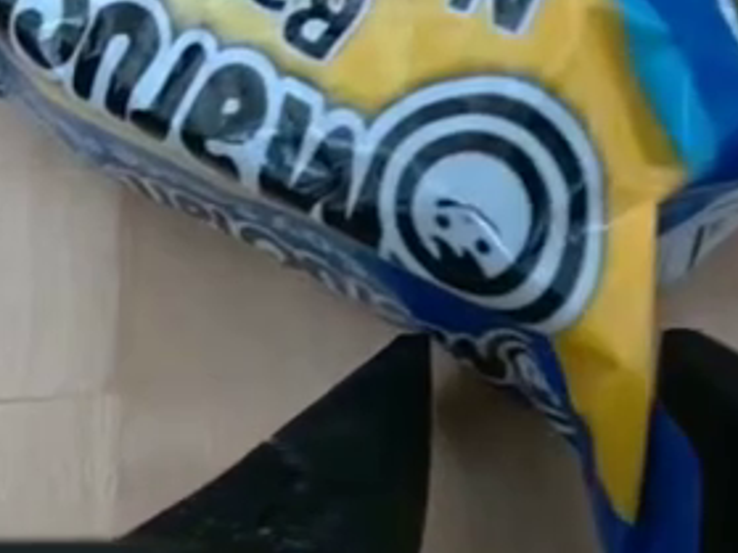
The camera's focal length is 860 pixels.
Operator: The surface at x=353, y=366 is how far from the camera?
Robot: 4.5 in
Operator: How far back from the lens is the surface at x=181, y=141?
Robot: 3.3 in
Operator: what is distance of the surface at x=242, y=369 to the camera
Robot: 4.7 in
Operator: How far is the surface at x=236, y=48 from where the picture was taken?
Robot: 3.2 in
